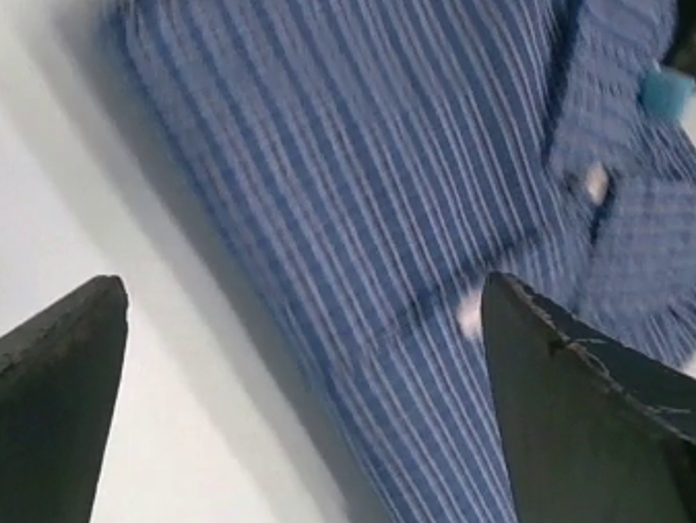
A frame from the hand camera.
What depth does the camera see the spot at (577,73) at? I need it in cm. A rough figure will do.

28 cm

What depth does the camera see the spot at (341,323) at? I need it in cm. A rough figure will do.

25 cm

What depth does the camera see the spot at (599,515) at? I need it in cm. A rough figure will do.

10 cm

What depth does the camera see the spot at (668,311) at? I need it in cm. A rough figure will do.

33 cm

What depth does the camera see the spot at (263,346) at? I need it in cm. A rough figure will do.

26 cm

What depth does the camera see the spot at (391,350) at? I need it in cm. A rough figure will do.

25 cm

Distance of the spot at (420,414) from the lens? I need it in cm. A rough figure will do.

26 cm

